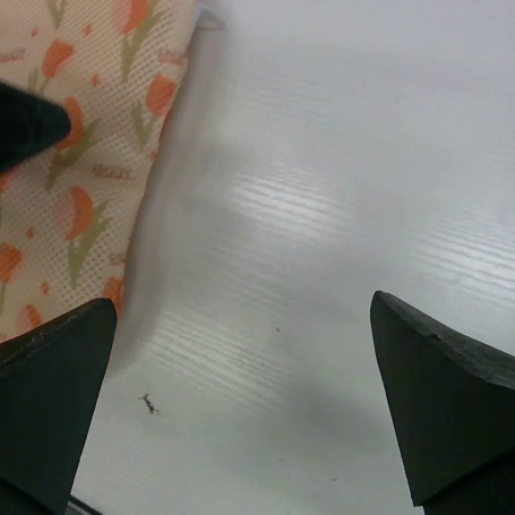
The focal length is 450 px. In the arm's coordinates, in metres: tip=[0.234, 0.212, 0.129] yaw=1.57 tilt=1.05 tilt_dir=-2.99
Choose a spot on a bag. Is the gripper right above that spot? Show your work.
Bag: pixel (40, 223)
Spot straight below the gripper: (298, 310)
Error right in the image ≈ -0.133 m
Error up in the image ≈ 0.049 m
Image right, in the arm's axes = (cos(yaw), sin(yaw)) = (cos(1.57), sin(1.57)) = (0.001, 1.000)
Image up, in the arm's axes = (-sin(yaw), cos(yaw)) = (-1.000, 0.001)
Move = error right × image right + error up × image up = -0.133 × (0.001, 1.000) + 0.049 × (-1.000, 0.001) = (-0.049, -0.133) m
Goal = tip + move = (0.234, 0.212) + (-0.049, -0.133) = (0.185, 0.079) m
Distance to move = √((-0.049)² + (-0.133)²) = 0.142 m
Lined up (within 0.02 m)? 0.142 ≥ 0.02, so no
